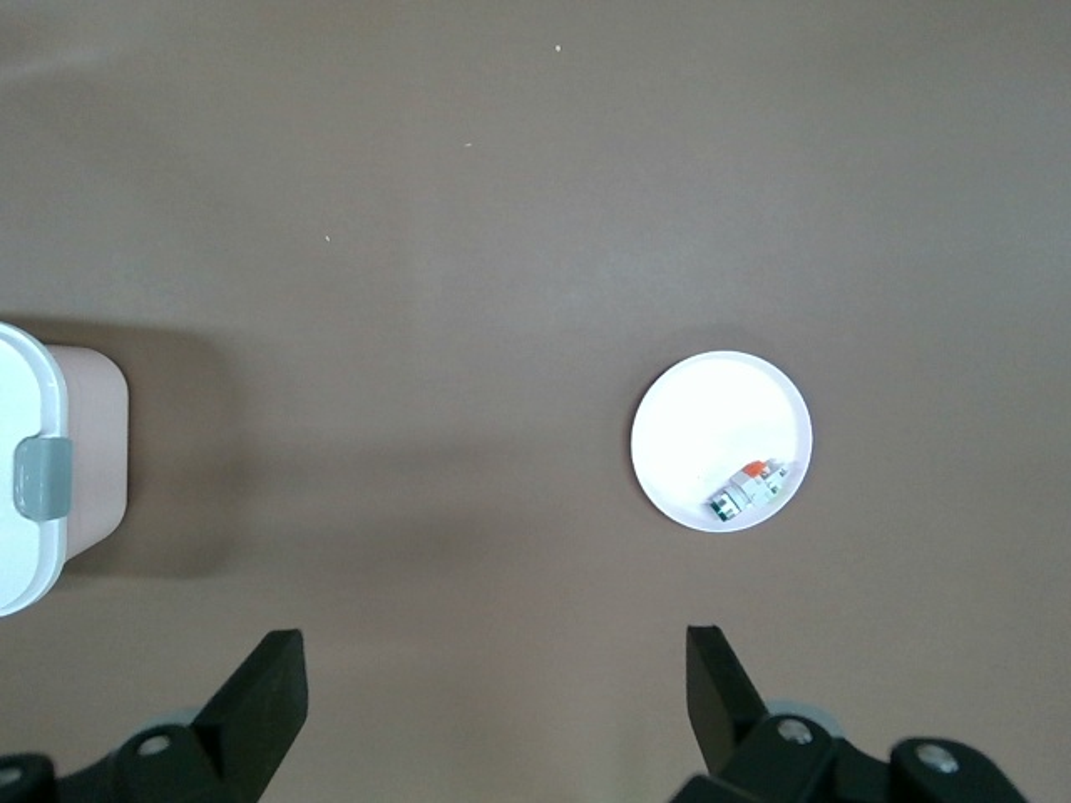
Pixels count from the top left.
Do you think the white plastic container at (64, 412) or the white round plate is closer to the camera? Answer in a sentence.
The nearer one is the white plastic container.
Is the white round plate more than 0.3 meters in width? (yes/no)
no
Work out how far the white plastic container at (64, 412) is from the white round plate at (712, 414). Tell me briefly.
Around 0.572 meters, point to point.
